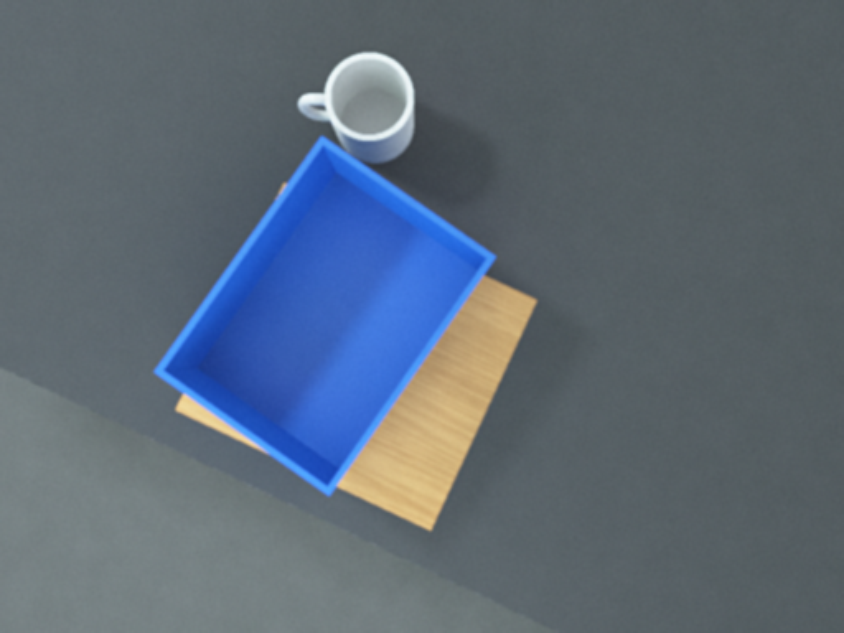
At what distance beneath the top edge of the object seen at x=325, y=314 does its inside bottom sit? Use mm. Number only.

114

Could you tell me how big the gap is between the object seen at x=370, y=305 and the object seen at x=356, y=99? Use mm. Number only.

18

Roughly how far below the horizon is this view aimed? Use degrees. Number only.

87

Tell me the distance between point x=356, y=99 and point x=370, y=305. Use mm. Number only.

218

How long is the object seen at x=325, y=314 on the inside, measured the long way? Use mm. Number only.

251

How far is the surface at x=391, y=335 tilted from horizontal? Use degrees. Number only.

0

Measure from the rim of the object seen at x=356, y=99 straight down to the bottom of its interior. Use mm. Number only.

92

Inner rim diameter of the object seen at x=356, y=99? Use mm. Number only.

74

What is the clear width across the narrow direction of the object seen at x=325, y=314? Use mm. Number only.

182

